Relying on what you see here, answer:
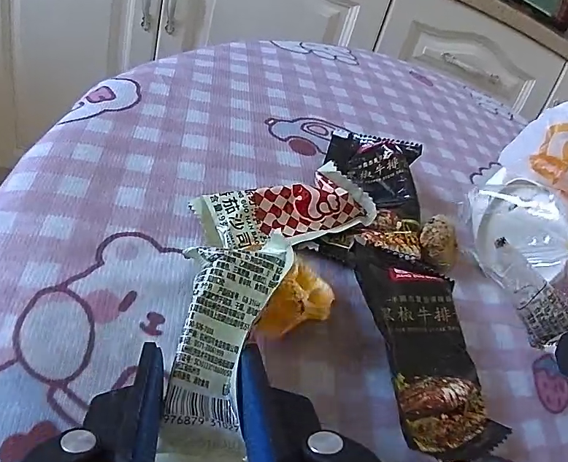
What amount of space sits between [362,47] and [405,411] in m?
0.790

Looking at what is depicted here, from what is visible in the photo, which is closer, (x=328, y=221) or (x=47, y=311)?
(x=47, y=311)

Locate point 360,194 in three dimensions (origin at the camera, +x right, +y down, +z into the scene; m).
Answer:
(0.034, -0.016, 0.197)

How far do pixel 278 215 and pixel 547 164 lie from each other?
130 mm

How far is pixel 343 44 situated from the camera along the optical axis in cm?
80.1

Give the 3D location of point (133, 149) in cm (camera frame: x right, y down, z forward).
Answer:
(-7.0, -3.9, 20.1)

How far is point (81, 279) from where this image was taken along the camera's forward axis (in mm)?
141

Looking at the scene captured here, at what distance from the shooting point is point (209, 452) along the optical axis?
11.0cm

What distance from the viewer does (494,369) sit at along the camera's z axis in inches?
6.75

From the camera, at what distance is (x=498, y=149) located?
1.114 feet

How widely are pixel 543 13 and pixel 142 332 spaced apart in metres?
1.093

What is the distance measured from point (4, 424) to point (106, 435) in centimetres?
4.7

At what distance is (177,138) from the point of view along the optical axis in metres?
0.218

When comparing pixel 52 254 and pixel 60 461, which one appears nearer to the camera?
pixel 60 461

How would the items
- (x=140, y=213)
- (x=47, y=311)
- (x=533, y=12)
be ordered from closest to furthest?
(x=47, y=311) → (x=140, y=213) → (x=533, y=12)

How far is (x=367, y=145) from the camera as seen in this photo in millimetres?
235

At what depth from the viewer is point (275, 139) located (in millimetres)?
243

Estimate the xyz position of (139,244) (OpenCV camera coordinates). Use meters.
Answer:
(-0.053, 0.005, 0.161)

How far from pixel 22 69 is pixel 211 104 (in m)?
0.834

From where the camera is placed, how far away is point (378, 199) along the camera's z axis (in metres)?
0.206

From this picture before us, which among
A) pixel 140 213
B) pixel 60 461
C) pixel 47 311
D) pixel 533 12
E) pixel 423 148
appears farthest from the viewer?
pixel 533 12

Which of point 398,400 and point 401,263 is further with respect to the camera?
point 401,263

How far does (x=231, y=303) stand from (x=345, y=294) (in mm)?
63
